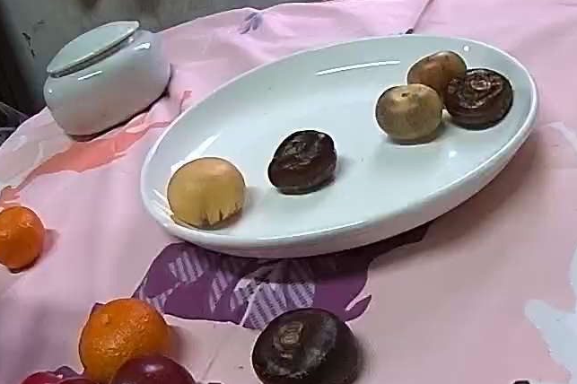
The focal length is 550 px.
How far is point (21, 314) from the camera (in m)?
0.304
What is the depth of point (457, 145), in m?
0.331
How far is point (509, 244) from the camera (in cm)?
26.2
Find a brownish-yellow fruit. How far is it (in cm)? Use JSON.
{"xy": [206, 188], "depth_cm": 29.7}
